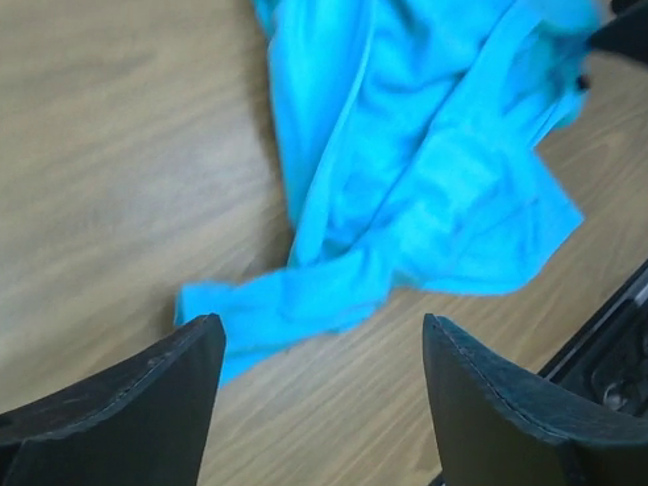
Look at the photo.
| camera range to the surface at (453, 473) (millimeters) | 110 |
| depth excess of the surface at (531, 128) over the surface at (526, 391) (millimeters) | 300 |
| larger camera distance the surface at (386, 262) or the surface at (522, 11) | surface at (522, 11) |
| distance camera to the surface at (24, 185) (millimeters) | 252 |
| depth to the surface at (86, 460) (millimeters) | 72 |
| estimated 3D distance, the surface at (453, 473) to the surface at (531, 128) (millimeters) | 332 |
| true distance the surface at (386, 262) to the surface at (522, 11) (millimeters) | 232 |
